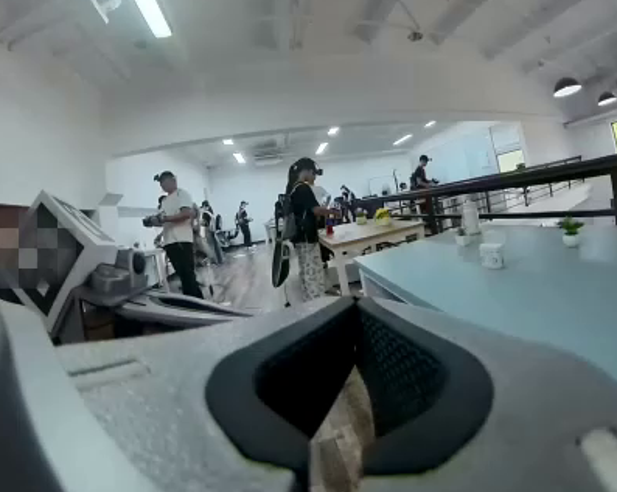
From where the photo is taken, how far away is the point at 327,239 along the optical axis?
79.59 inches

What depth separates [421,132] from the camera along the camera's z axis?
4.473 metres

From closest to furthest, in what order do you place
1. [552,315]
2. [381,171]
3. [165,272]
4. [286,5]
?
1. [552,315]
2. [286,5]
3. [165,272]
4. [381,171]

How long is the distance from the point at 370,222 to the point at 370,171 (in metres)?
3.241

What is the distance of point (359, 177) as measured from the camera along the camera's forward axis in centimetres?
540.7

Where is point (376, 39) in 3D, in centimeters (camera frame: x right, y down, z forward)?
(97.3, -325.1, 270.7)

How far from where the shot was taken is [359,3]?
6.650 ft

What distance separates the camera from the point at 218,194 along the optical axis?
19.155 ft

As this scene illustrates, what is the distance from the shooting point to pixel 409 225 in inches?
72.09

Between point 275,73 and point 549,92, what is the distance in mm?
6624

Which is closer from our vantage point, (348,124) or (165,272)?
(348,124)

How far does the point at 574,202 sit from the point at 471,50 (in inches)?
167.33

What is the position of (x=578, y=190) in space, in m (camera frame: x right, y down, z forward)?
(6.593, -0.922, 3.421)

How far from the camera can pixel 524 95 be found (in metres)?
3.107

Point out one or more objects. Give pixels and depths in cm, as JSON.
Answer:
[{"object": "container", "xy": [491, 252], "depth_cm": 60.1}]

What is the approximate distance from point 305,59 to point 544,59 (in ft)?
16.317

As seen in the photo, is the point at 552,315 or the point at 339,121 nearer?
the point at 552,315

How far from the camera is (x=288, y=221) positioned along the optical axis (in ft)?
7.383
